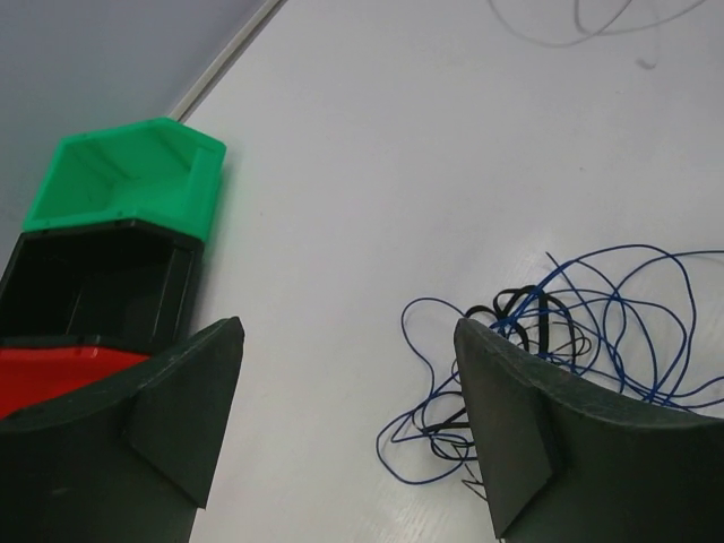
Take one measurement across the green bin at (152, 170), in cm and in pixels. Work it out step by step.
True size ~ 18.4 cm
Edges: (47, 172), (220, 181)
Apparent size = sqrt((220 - 47)**2 + (181 - 172)**2) = 173 px
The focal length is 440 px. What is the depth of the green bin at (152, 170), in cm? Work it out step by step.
Distance from the camera = focal length * true size / apparent size = 440 * 18.4 / 173 = 46.8 cm
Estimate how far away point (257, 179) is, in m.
0.489
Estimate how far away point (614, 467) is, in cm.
5.5
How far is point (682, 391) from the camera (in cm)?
29.9
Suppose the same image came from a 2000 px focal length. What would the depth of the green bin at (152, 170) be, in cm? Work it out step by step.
Distance from the camera = focal length * true size / apparent size = 2000 * 18.4 / 173 = 212.7 cm
